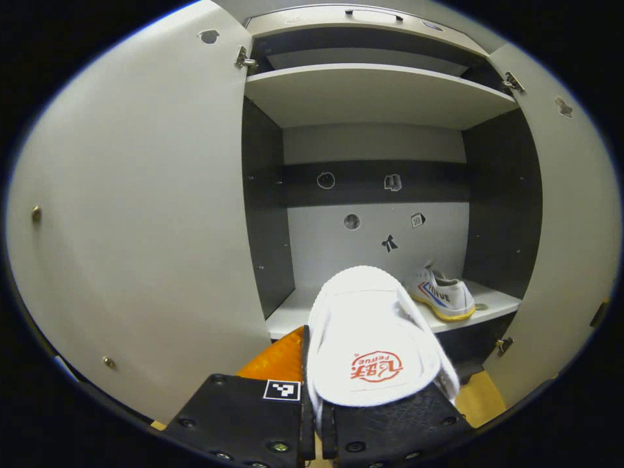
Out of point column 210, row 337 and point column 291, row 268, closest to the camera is point column 210, row 337.
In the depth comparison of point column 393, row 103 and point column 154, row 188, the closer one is point column 154, row 188.
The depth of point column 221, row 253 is twenty centimetres.
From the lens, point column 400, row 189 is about forty-six centimetres away.
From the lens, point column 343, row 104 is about thirty-three centimetres away.
